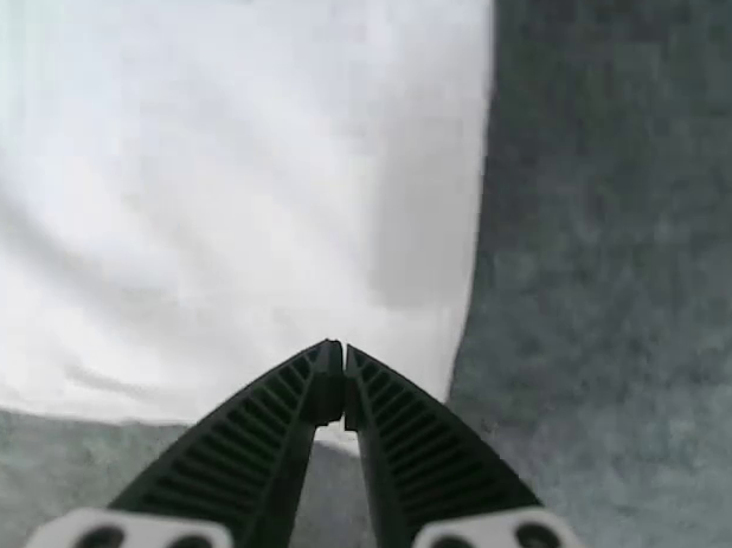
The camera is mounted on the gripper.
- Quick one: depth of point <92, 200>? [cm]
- 15 cm
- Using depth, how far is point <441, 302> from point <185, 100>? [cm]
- 8 cm
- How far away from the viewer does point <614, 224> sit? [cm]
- 13 cm
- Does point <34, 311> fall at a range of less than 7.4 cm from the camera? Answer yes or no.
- no
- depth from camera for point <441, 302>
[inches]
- 6 in
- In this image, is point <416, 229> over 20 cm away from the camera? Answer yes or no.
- no
